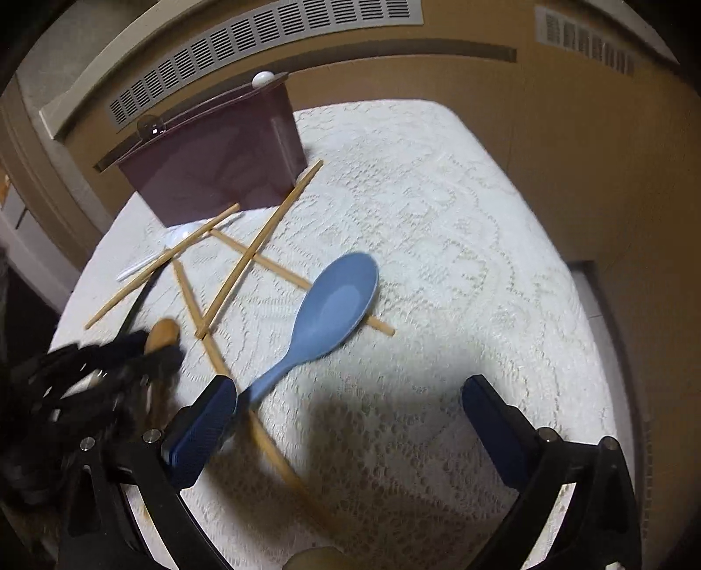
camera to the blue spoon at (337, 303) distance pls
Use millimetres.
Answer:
around 138 millimetres
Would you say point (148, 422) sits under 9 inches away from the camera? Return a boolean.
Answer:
true
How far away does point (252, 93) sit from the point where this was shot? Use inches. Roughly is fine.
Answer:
around 6 inches
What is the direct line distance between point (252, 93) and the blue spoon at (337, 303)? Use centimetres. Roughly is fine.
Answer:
around 16 centimetres
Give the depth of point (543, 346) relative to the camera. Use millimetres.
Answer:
around 109 millimetres
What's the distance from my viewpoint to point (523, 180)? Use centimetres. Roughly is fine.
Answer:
around 42 centimetres
